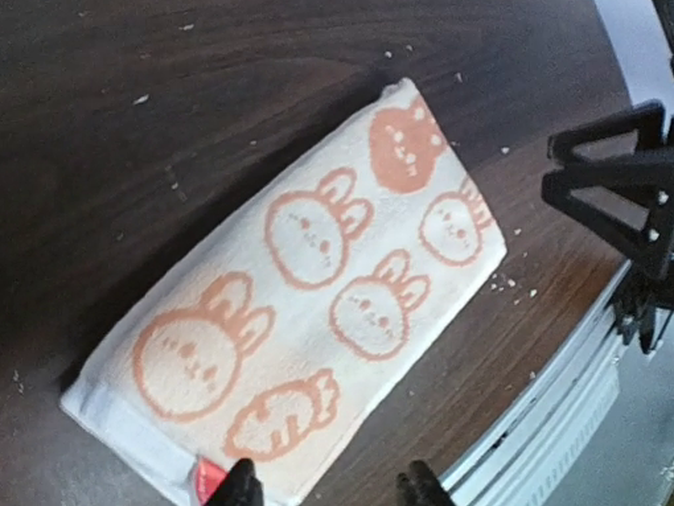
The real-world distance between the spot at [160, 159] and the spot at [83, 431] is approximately 5.1 inches.
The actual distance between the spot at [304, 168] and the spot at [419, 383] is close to 6.0 inches.
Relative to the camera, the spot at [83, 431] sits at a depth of 6.5 inches.
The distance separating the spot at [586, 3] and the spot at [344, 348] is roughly 21.9 inches.
